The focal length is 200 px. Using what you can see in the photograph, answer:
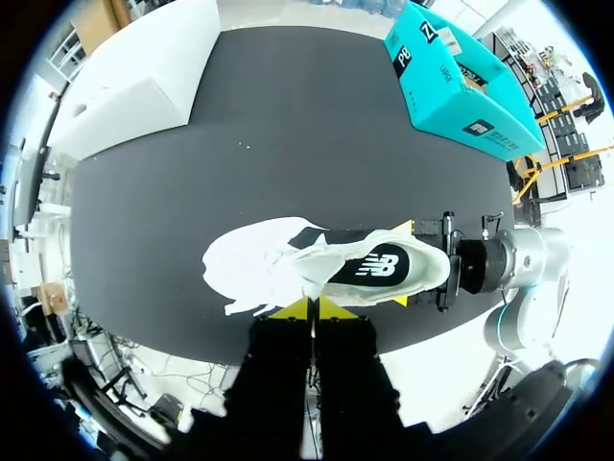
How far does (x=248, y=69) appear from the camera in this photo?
284 mm

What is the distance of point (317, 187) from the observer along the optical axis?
0.941ft

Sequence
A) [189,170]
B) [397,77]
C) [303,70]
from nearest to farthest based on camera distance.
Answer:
1. [189,170]
2. [303,70]
3. [397,77]

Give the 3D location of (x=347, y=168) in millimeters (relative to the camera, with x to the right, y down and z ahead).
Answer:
(56, -88, 294)

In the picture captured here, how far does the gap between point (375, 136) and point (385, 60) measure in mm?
244

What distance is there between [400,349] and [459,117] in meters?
0.425

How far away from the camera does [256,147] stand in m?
0.279

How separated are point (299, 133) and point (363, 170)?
0.369 feet

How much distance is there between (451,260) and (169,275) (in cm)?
41.3

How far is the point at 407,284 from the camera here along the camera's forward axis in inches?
9.25

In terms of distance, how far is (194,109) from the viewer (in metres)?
0.268

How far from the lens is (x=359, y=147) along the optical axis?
29.9 centimetres

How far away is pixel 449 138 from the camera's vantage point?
0.326m

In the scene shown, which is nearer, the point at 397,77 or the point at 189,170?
the point at 189,170

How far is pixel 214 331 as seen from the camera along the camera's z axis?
0.255 metres

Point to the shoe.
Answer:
(260, 270)

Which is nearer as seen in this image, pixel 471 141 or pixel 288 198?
pixel 288 198

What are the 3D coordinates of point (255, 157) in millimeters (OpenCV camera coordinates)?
(-81, -101, 278)
